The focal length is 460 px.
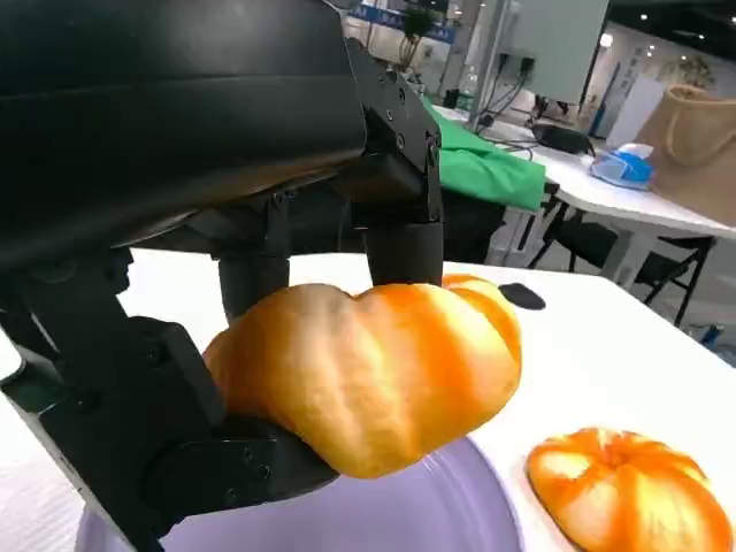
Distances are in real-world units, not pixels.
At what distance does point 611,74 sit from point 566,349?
5.343m

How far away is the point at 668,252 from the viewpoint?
1677mm

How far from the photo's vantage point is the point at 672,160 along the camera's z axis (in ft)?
3.359

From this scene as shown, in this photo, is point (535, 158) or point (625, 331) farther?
point (535, 158)

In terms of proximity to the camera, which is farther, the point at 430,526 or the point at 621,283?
the point at 621,283

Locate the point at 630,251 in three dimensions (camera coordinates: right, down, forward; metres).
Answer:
(0.551, -0.057, 0.967)

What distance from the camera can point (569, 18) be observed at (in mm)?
971

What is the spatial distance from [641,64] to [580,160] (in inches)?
177.78

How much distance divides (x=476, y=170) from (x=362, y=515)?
23.42 inches

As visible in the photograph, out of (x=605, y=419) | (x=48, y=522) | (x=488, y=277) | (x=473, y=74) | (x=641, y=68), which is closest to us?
(x=48, y=522)

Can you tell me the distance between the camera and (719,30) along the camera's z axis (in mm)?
4505

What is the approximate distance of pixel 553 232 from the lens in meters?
1.650

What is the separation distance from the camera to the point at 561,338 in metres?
0.460

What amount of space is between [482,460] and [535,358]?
186 millimetres

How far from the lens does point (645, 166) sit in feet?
3.361

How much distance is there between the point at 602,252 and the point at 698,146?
0.625 meters

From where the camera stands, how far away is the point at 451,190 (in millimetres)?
724

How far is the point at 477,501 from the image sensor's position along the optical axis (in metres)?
0.241

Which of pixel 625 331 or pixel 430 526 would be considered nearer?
pixel 430 526

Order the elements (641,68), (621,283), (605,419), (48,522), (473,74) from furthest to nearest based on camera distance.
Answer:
1. (641,68)
2. (473,74)
3. (621,283)
4. (605,419)
5. (48,522)

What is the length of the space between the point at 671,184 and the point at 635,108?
500.4 cm

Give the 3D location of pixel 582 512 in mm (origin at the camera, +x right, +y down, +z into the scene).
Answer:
(113, 128, 244)

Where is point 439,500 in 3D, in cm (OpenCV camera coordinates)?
(3.6, 12.3, 24.7)
